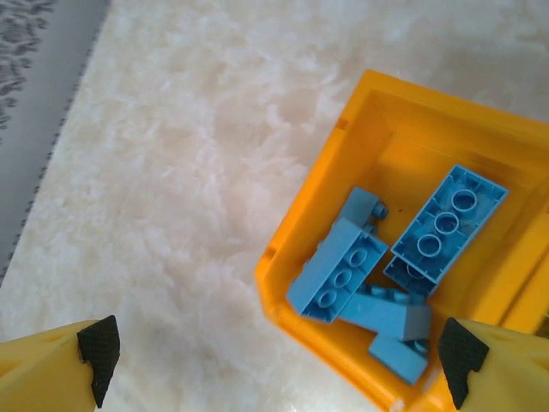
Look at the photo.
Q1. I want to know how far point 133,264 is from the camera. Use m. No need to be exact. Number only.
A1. 0.37

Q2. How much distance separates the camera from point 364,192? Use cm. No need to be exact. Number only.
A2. 24

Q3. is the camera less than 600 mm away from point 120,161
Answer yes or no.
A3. Yes.

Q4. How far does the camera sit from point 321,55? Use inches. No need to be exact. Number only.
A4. 12

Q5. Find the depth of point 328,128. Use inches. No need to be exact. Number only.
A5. 11

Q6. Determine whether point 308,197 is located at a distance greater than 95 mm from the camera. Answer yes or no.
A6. Yes.

